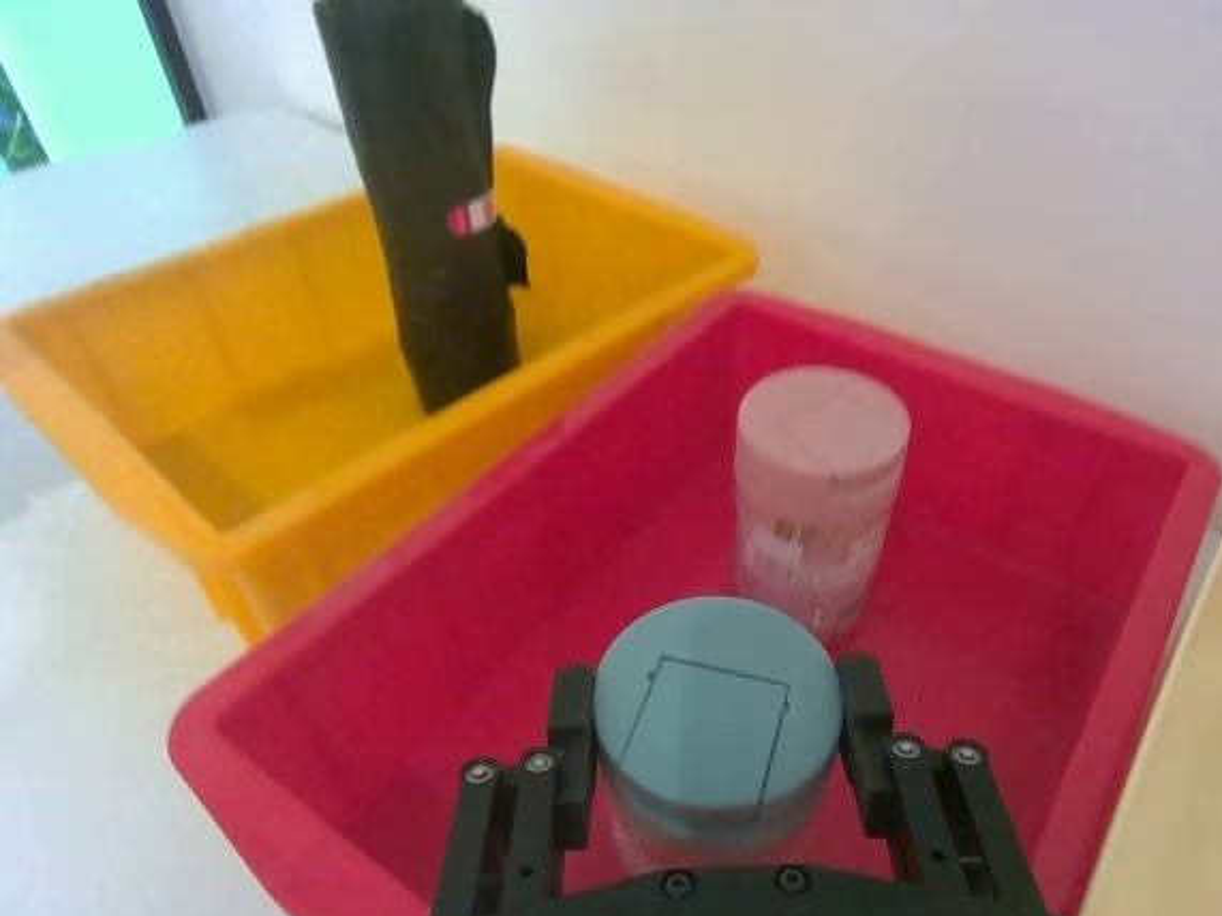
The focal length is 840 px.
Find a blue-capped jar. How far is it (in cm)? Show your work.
Location: (711, 718)
Edges: (593, 719), (842, 719)
Size in pixels = 842 − 593 = 249 px
Real size ≈ 4.9 cm
Depth = focal length × real size ÷ size in pixels = 840 × 4.9 ÷ 249 = 16.5 cm
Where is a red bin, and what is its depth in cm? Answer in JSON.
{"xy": [1028, 645], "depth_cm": 27.9}
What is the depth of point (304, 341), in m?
0.377
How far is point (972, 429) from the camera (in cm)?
28.1
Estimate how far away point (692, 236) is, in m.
0.343
